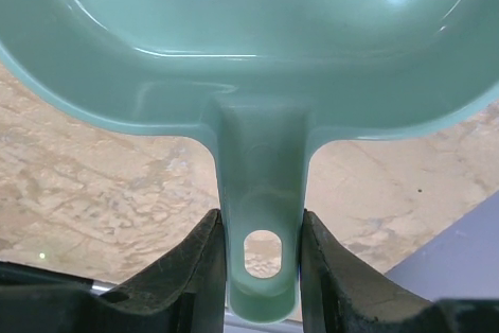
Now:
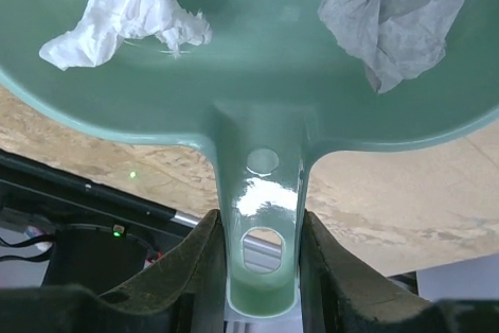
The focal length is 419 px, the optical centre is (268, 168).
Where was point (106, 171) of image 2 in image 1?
[12, 242]
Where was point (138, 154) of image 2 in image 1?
[45, 211]
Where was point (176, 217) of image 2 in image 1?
[94, 288]
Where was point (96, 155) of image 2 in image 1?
[0, 222]
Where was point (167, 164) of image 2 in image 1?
[77, 218]
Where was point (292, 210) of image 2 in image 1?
moved
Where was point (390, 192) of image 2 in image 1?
hidden
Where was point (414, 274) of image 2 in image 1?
hidden
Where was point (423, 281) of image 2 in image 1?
hidden
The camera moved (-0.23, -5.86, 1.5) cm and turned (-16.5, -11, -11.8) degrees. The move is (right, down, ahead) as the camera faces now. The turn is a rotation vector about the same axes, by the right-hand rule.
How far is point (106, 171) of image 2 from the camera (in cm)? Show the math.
In image 1: (12, 242)
Lens distortion: small
With the camera's turn undone = (12, 242) rotated by (16.5, 11, 11.8) degrees = (114, 78)
Parallax in y = 78 - 171 = -93 px
Pixels from centre = 78 - 168 = -90 px
Depth = (focal length * move down - pixels from centre * move ahead) / parallax = (419 * (-5.86) - (-90) * 1.5) / (-93) = (-2455.34 - (-135)) / (-93) = -2320.34 / (-93) = 24.9 cm
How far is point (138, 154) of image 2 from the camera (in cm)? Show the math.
In image 1: (45, 211)
Lens distortion: small
With the camera's turn undone = (45, 211) rotated by (16.5, 11, 11.8) degrees = (144, 55)
Parallax in y = 55 - 154 = -99 px
Pixels from centre = 55 - 168 = -113 px
Depth = (focal length * move down - pixels from centre * move ahead) / parallax = (419 * (-5.86) - (-113) * 1.5) / (-99) = (-2455.34 - (-169.5)) / (-99) = -2285.84 / (-99) = 23.1 cm
